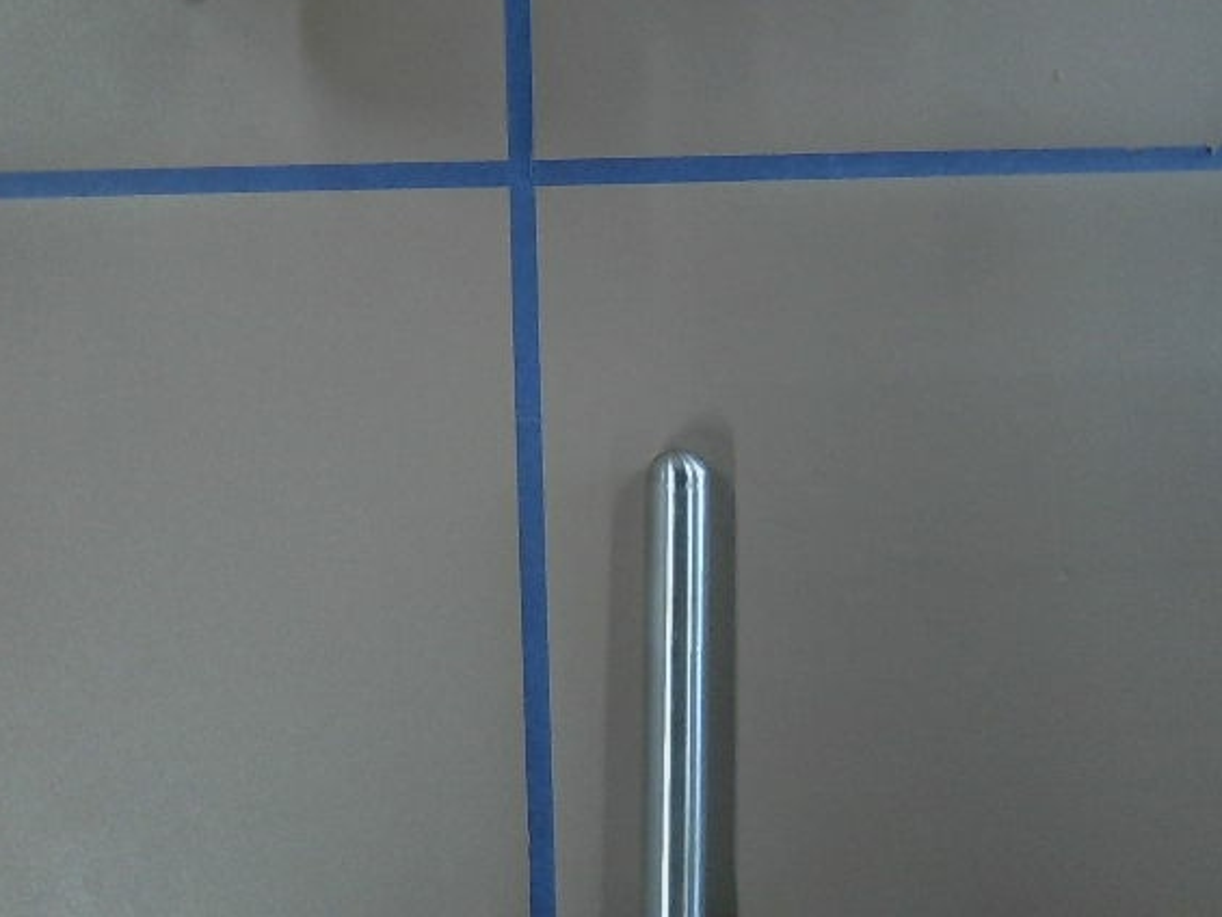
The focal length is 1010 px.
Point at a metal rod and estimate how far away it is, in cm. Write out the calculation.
Pixel: (680, 483)
Edge pixels: (650, 684), (708, 684)
Size in pixels = 708 − 650 = 58 px
Physical size ≈ 2.2 cm
Distance = focal length × physical size / size in pixels = 1010 × 2.2 / 58 = 38.3 cm
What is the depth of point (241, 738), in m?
0.380
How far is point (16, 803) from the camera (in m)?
0.378
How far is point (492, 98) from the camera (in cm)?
38.0
